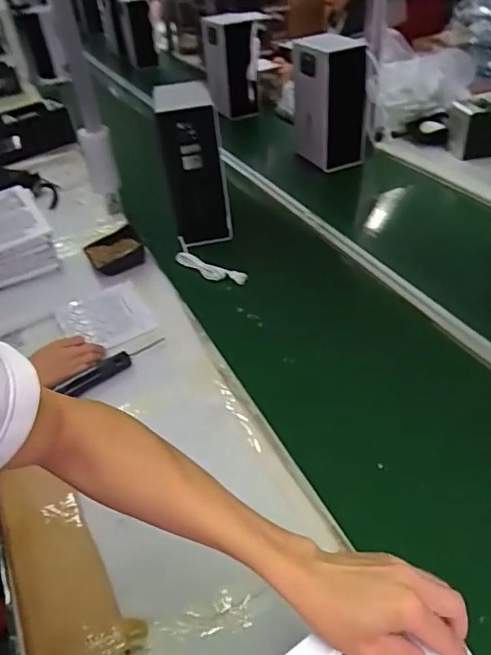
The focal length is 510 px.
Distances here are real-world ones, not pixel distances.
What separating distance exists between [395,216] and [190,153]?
2.633 ft

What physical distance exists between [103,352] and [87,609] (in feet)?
1.635

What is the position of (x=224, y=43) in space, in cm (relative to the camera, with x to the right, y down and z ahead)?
(-8.1, -108.4, 194.8)

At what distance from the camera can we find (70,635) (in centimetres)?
61.6

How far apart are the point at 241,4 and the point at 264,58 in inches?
12.43

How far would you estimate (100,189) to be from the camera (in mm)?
1419

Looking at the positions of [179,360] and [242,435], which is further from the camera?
[179,360]

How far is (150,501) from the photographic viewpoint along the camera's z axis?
44.2 cm

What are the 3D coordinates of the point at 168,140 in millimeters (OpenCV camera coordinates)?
(-192, -466, 1275)

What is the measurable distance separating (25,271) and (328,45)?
3.413 ft

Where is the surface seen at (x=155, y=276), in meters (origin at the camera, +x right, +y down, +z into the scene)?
(-0.216, -0.121, 1.229)

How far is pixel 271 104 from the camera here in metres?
2.216

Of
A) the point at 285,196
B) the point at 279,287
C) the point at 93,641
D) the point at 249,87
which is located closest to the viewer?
the point at 93,641

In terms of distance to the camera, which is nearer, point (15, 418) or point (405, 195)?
point (15, 418)

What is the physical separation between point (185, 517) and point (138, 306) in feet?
2.454

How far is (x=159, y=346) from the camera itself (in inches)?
40.34

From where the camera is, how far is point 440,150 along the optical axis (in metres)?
1.666

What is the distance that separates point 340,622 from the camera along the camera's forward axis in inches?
15.44

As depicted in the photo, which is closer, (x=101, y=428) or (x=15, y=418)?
(x=15, y=418)

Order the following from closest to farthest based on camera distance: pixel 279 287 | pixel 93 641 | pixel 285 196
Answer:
pixel 93 641 → pixel 279 287 → pixel 285 196

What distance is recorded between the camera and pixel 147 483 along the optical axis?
440 mm

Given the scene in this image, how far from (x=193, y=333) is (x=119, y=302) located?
0.230 metres

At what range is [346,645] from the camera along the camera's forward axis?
396 mm
